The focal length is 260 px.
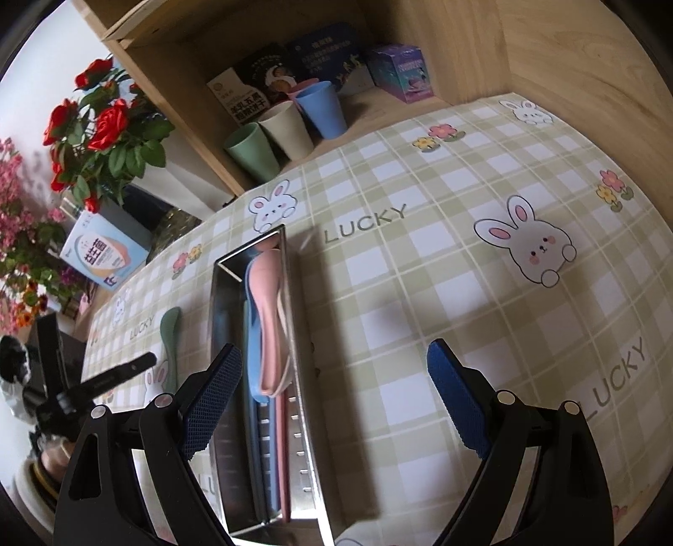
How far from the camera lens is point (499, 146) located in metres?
0.244

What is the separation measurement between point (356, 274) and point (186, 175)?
1.135 feet

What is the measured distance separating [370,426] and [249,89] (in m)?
0.600

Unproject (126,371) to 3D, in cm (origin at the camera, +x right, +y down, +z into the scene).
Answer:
(-22.0, 9.9, 20.0)

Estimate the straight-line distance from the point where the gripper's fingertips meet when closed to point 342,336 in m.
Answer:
0.083

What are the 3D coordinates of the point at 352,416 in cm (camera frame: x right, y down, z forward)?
(1.5, 10.2, 17.4)

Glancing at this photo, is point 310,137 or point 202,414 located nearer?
point 202,414

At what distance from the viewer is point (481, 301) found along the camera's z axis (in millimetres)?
176

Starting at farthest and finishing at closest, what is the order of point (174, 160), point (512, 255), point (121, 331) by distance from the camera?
point (121, 331)
point (174, 160)
point (512, 255)

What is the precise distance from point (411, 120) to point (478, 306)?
1.035 ft

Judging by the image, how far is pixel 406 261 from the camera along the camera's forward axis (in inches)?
8.74

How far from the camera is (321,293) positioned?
0.792 feet

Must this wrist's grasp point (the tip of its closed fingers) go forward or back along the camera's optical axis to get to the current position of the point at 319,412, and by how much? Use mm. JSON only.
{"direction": "forward", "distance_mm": 43}

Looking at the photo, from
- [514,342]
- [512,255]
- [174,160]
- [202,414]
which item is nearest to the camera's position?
[202,414]

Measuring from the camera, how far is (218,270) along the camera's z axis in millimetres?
267

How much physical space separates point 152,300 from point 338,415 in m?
0.396

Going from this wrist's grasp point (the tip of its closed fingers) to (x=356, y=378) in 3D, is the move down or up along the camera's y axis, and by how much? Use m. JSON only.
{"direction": "down", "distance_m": 0.039}

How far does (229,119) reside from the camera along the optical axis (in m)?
0.443

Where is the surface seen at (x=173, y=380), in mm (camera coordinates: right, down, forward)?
(-202, 129, 267)

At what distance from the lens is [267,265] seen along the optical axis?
23.6cm

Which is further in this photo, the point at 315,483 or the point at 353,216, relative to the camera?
the point at 353,216

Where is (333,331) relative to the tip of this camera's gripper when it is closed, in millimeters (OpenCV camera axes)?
(0, 8, 88)

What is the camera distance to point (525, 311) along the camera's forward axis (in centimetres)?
15.5

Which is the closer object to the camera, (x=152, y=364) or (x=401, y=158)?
(x=152, y=364)

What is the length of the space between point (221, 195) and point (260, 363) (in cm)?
36.1

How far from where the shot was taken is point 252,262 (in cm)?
26.3

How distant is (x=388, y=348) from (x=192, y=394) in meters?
0.148
